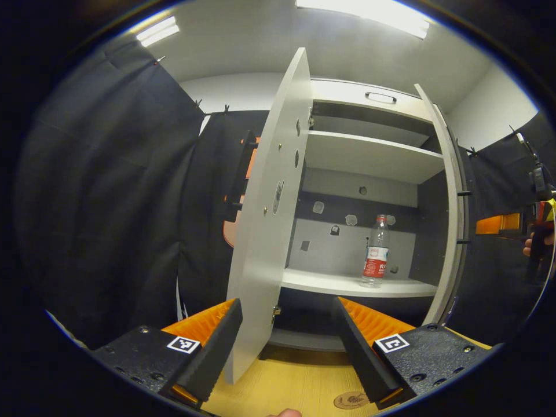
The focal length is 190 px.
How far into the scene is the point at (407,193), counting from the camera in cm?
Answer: 62.5
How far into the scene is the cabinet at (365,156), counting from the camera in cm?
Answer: 54.3
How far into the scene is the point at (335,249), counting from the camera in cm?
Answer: 66.2
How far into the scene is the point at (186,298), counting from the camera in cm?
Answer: 93.7
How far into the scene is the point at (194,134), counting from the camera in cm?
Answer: 100.4
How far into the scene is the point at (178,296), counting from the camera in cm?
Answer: 90.8
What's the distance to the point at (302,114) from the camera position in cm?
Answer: 37.3
